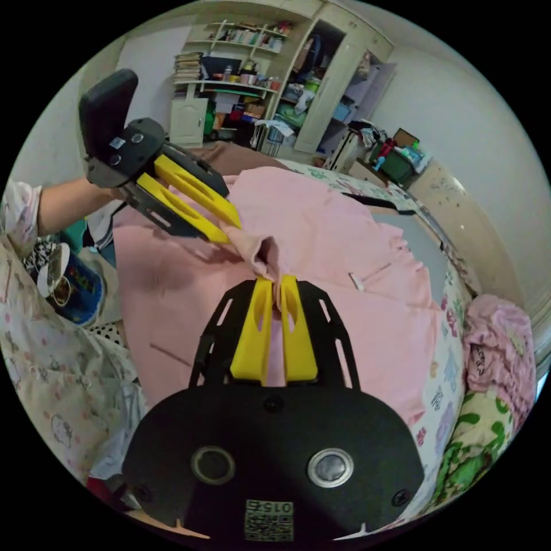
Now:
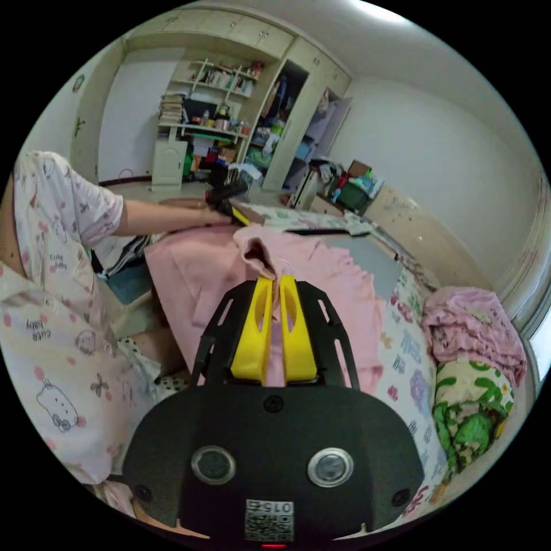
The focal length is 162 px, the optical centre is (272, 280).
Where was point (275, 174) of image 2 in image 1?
[308, 135]
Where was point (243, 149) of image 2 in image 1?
[273, 105]
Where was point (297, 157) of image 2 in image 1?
[335, 118]
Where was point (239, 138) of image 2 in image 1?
[268, 92]
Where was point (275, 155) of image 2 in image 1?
[309, 114]
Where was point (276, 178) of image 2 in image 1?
[310, 139]
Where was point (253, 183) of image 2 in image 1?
[283, 143]
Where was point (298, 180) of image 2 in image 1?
[335, 143]
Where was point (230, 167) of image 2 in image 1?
[257, 123]
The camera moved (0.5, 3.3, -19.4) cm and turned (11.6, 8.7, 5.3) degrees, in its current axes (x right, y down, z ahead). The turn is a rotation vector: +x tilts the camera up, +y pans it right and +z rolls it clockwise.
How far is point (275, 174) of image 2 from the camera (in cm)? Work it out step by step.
Same point in image 1: (308, 135)
Lens distortion: too large to triangulate
Depth ~ 253.7 cm
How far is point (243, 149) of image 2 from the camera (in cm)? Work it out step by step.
Same point in image 1: (273, 105)
Lens distortion: too large to triangulate
Depth ~ 196.7 cm
